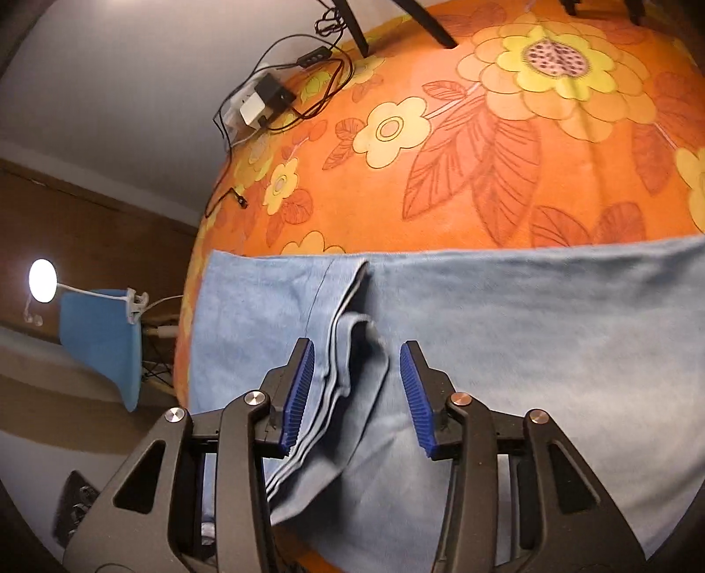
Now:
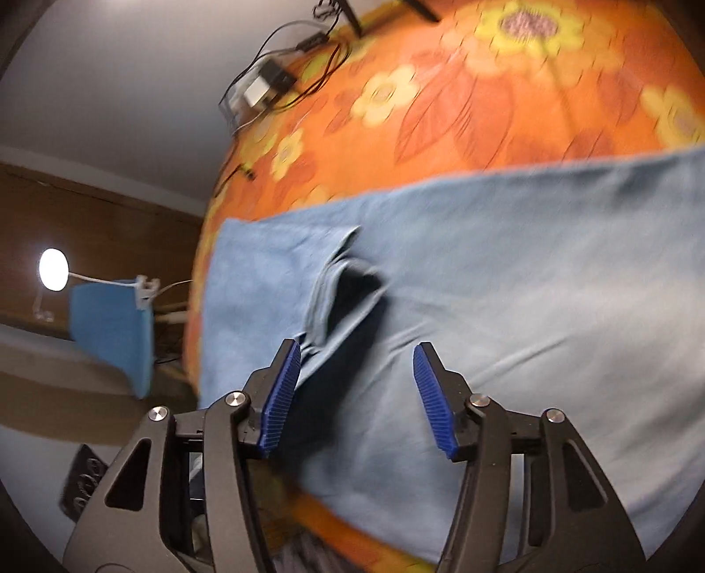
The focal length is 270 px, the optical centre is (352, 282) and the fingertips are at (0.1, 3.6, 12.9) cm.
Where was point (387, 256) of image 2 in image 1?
[389, 333]
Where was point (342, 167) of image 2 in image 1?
[342, 213]
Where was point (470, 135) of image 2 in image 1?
[491, 195]
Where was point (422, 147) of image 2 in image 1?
[435, 202]
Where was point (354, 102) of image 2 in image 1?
[357, 134]
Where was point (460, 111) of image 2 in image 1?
[479, 162]
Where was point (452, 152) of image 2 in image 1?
[470, 214]
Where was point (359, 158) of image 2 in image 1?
[361, 205]
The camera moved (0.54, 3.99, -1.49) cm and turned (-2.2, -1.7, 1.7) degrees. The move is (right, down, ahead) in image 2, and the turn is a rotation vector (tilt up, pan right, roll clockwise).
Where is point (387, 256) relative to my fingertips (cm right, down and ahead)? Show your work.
Match in image 1: (389, 333)
Lens distortion: small
Without the rotation = (389, 333) rotated by (2.2, 1.7, -1.7) degrees = (398, 321)
Shift in y = 321 - 256 = 65 px
Pixels from centre = 321 - 282 = 39 px
Depth = (focal length · move down - pixels from centre · move ahead) / shift = (270 · 3.99 - 39 · (-1.49)) / 65 = (1077.3 - (-58.11)) / 65 = 1135.41 / 65 = 17.5 cm
Right of the camera = (x - centre x) · depth / focal length = (387 - 352) · 17.5 / 270 = 2.3 cm
Down from the camera = (y - centre y) · depth / focal length = (256 - 282) · 17.5 / 270 = -1.7 cm
From the fingertips = (right, down, depth) - fingertips = (2.3, -1.7, 17.5) - (0.1, 3.6, 12.9) = (2.2, -5.3, 4.6) cm
Between the fingers? no
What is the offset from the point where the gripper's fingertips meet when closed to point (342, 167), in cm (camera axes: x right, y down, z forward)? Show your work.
Match in image 1: (342, 213)
Lens distortion: too large to triangulate
Depth ≈ 23.3 cm
Right of the camera ≈ -0.9 cm
Down from the camera ≈ -10.7 cm
From the fingertips = (right, down, depth) - fingertips = (-0.9, -10.7, 23.3) - (0.1, 3.6, 12.9) = (-1.0, -14.3, 10.4) cm
Between the fingers? no
